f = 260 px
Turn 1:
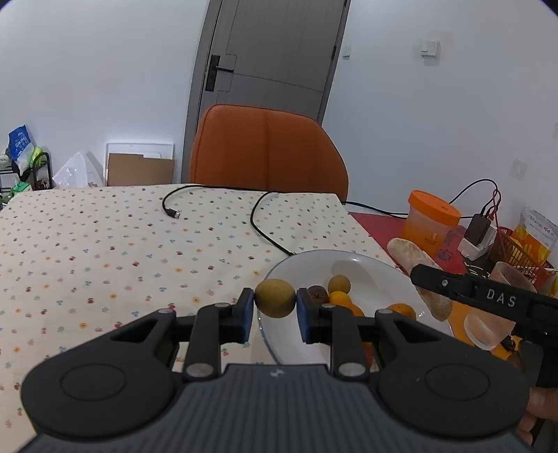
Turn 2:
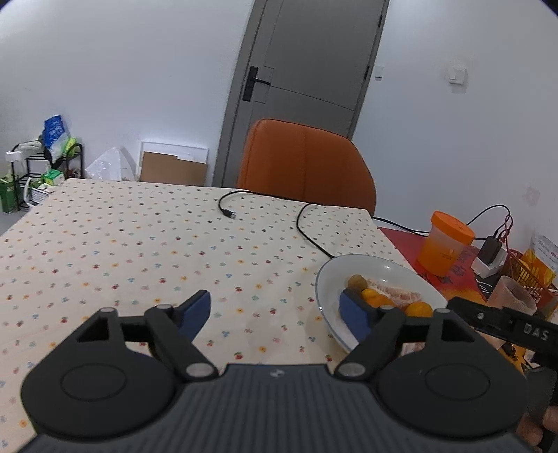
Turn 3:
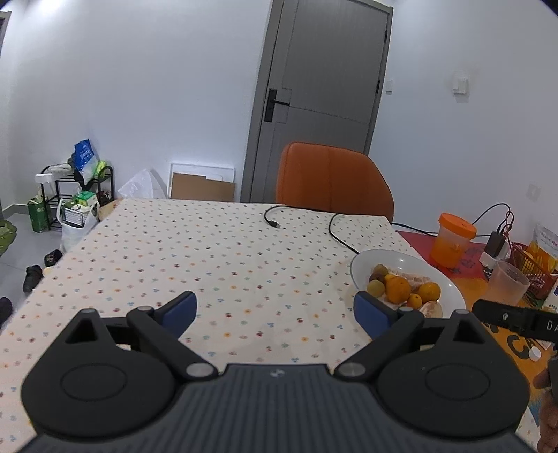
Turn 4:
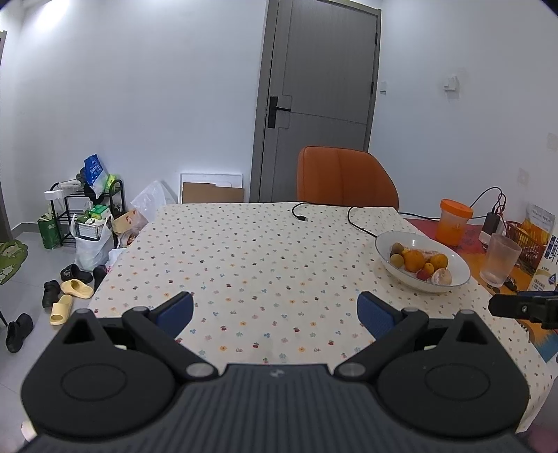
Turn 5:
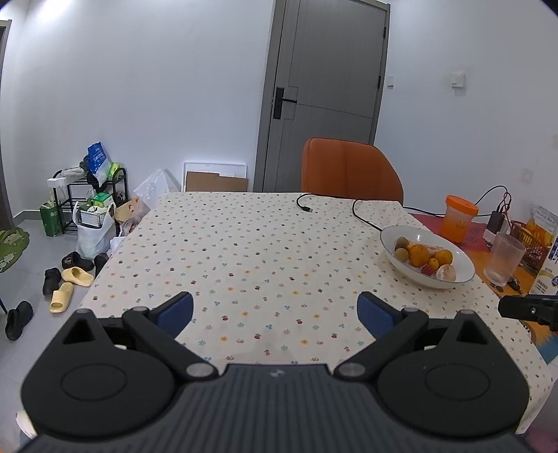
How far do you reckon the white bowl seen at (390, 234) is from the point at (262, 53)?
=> 162 centimeters
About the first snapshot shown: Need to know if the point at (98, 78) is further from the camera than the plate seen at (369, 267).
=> yes
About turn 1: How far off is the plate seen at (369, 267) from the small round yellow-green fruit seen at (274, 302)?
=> 20 centimeters
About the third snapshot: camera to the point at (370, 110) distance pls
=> 167 centimeters
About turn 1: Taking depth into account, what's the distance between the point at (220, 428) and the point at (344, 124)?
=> 159 centimeters
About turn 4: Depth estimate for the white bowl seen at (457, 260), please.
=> 44 centimeters
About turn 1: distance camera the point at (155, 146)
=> 143 centimeters
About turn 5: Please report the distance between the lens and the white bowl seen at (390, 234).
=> 49 centimeters
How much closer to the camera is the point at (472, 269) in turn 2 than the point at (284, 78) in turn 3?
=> 99 centimeters
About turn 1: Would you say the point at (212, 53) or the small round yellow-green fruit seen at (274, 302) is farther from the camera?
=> the point at (212, 53)
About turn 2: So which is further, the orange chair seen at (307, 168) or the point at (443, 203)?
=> the point at (443, 203)
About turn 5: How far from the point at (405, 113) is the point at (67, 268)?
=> 243 centimeters
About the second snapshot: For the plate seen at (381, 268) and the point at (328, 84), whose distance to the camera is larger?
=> the point at (328, 84)
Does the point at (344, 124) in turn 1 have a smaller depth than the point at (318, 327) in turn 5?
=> no
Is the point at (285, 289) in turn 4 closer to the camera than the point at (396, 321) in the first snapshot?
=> no
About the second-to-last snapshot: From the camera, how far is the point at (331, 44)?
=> 151 centimeters
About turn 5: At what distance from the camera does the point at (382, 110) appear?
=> 170 centimeters
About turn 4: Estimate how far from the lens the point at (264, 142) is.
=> 177 centimeters
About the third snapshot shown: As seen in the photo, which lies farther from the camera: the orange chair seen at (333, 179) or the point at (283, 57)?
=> the point at (283, 57)
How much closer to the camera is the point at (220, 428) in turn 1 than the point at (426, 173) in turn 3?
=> 114 centimeters
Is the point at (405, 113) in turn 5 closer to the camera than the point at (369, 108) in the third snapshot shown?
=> yes
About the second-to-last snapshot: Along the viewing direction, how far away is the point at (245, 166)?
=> 183 centimeters
